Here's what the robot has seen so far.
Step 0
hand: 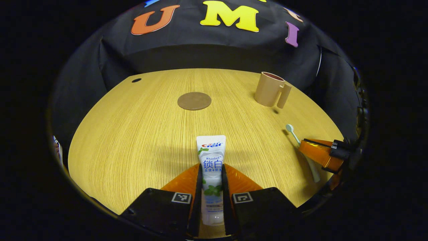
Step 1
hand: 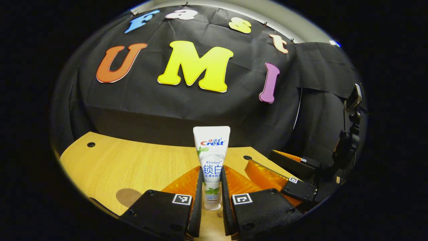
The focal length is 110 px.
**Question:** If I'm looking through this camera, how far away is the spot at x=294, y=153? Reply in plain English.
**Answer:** Looks like 65.0 cm.

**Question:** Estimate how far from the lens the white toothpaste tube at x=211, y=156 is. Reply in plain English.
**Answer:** That's 12.4 cm.

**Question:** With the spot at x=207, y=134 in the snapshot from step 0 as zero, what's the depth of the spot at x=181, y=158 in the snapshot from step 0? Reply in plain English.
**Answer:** Just about -4.4 cm.

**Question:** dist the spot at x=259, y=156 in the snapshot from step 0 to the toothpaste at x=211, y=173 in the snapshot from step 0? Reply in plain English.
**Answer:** It's about 10.1 cm.

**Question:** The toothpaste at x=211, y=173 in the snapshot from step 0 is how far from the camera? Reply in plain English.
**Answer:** It's 12.1 cm away.

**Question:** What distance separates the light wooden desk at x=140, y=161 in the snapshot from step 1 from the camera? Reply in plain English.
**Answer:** 31.9 cm.

